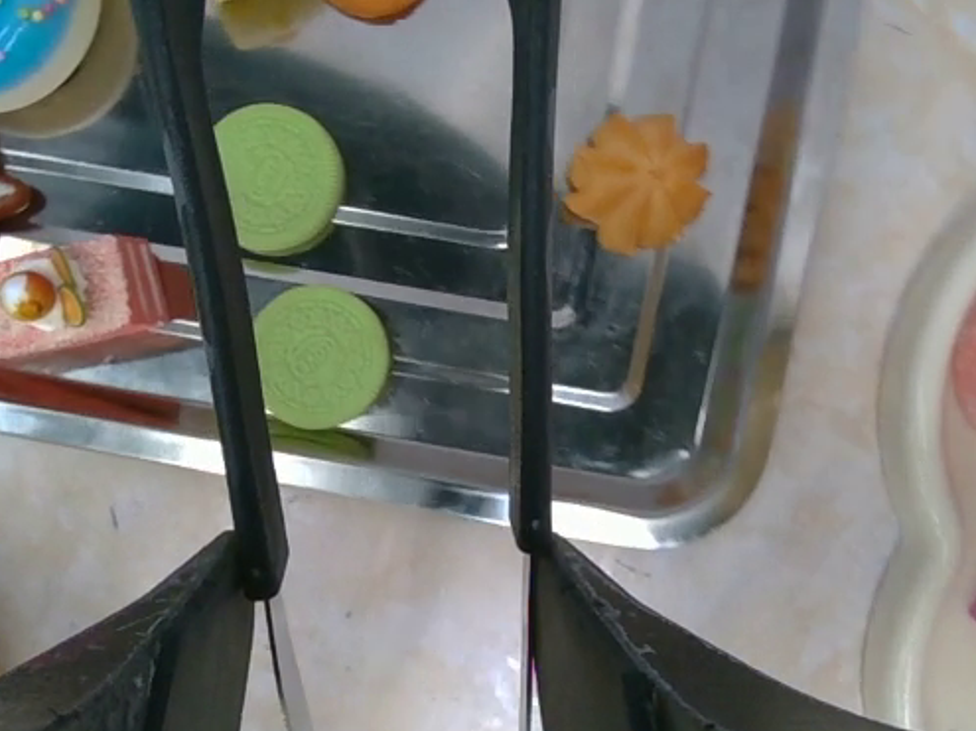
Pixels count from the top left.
How far must the arm move sideways so the gripper is aligned with the metal tray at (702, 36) in centimetres? Return JSON. Positive means right.
=> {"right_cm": 9.3}
gripper pushed 11 centimeters where it points... still short of the metal tray? Return JSON.
=> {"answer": true}
